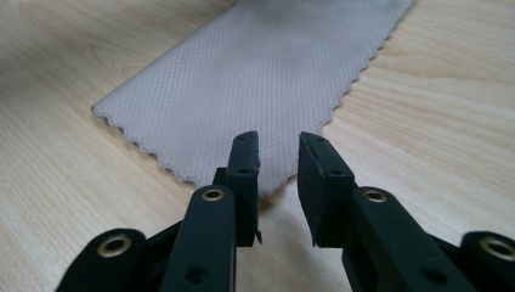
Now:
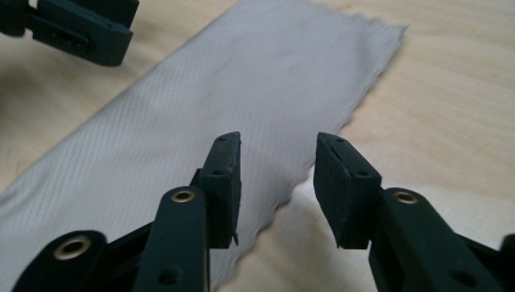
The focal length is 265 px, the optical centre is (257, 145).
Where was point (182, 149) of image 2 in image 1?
[257, 63]
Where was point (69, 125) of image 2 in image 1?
[158, 51]
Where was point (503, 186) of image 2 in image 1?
[494, 81]
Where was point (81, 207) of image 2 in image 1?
[183, 98]
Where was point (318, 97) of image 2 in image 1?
[356, 34]
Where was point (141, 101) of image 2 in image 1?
[216, 36]
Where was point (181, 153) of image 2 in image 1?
[257, 66]
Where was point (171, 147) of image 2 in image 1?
[248, 62]
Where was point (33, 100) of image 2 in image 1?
[121, 36]
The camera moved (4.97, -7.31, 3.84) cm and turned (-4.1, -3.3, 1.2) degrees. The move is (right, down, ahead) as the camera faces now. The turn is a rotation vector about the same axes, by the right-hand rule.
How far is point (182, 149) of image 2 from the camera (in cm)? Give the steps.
Match in image 1: (257, 63)
Lens distortion: small
With the camera's turn undone = (257, 63) rotated by (4.1, 3.3, -1.2) degrees = (271, 41)
Disparity in y = 41 − 149 = -108 px
Pixels from centre = 41 − 145 = -104 px
Depth = (focal length × move down − pixels from centre × move ahead) ÷ disparity = (265 × (-7.31) − (-104) × 3.84) ÷ (-108) = (-1937.15 − (-399.36)) ÷ (-108) = -1537.79 ÷ (-108) = 14.2 cm
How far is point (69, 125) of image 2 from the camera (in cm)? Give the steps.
Match in image 1: (158, 51)
Lens distortion: small
With the camera's turn undone = (158, 51) rotated by (4.1, 3.3, -1.2) degrees = (170, 33)
Disparity in x = 170 − 69 = 101 px
Pixels from centre = 170 − 257 = -87 px
Depth = (focal length × move right − pixels from centre × move ahead) ÷ disparity = (265 × 4.97 − (-87) × 3.84) ÷ 101 = (1317.05 − (-334.08)) ÷ 101 = 1651.13 ÷ 101 = 16.3 cm
